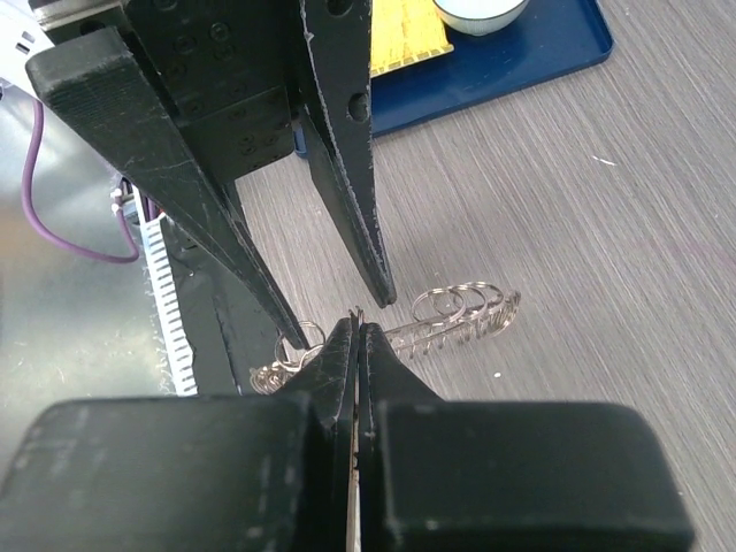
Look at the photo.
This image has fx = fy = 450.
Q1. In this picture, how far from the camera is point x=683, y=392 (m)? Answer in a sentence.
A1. The camera is 0.39 metres from point x=683, y=392.

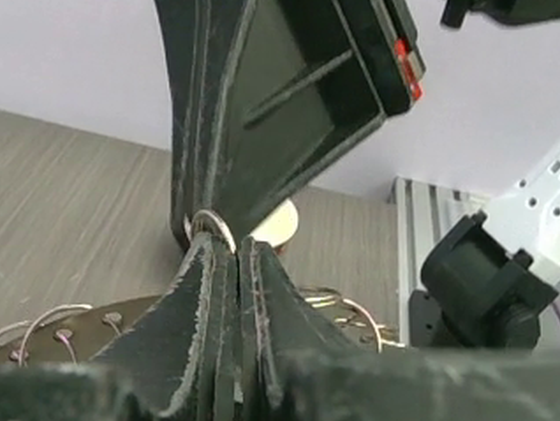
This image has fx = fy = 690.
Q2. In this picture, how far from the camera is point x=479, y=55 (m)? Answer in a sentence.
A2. The camera is 0.75 metres from point x=479, y=55.

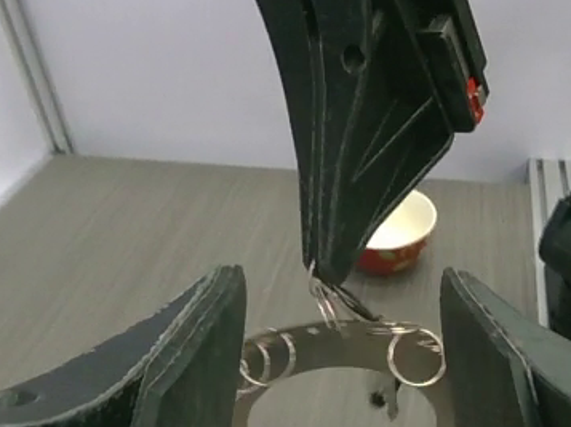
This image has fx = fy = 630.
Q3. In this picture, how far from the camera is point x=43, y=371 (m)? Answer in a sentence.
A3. The camera is 0.63 metres from point x=43, y=371.

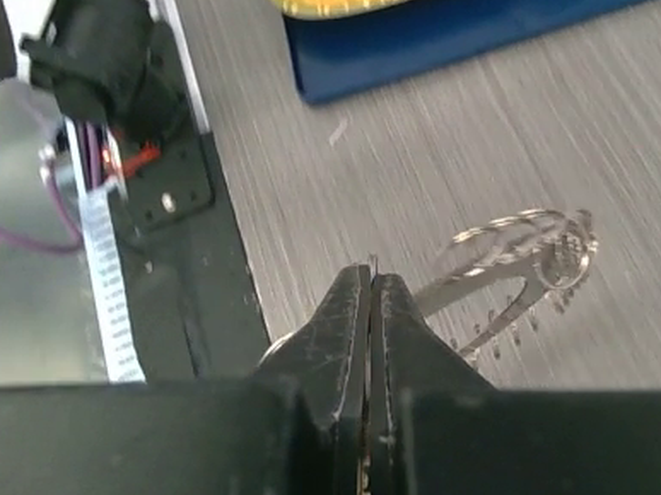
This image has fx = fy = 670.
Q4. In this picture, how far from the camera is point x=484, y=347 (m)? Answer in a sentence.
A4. The camera is 0.45 metres from point x=484, y=347.

